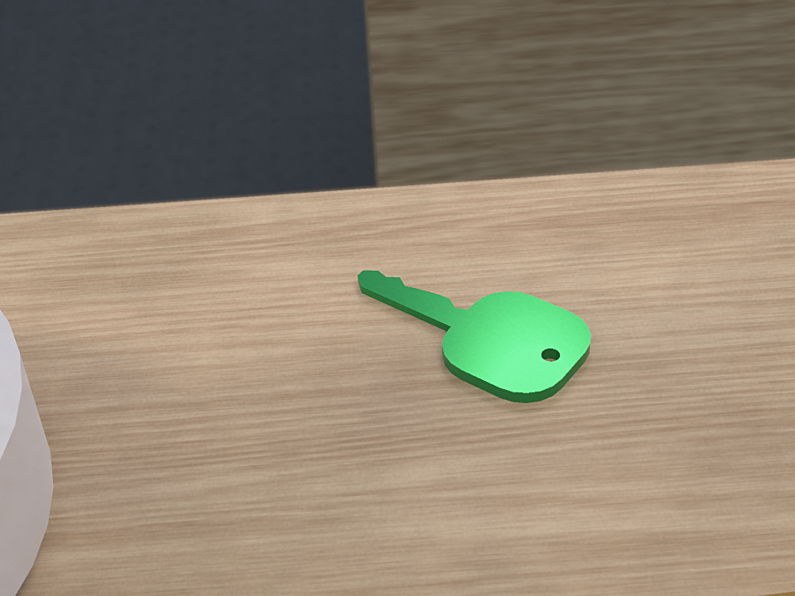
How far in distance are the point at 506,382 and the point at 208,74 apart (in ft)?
6.06

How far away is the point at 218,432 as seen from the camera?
0.28 m

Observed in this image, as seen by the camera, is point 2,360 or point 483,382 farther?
point 483,382

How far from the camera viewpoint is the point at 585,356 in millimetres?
286

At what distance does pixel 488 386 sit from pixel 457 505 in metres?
0.03

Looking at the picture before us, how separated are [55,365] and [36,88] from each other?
1853 millimetres

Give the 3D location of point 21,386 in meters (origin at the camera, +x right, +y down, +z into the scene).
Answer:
(-0.067, 0.016, 0.244)

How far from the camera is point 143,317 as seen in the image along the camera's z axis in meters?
0.30

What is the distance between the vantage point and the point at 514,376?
0.919 feet

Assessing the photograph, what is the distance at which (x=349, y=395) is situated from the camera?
28.2 cm

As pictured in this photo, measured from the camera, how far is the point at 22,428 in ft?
0.79

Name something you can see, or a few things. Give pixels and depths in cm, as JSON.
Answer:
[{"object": "key", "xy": [496, 338], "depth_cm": 28.9}]

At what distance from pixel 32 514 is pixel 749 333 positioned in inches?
5.95

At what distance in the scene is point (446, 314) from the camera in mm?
296

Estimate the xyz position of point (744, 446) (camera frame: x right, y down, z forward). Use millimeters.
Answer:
(68, 29, 267)

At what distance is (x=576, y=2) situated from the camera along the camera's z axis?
123.4cm

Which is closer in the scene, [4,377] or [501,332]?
[4,377]

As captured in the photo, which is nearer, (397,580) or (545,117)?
(397,580)
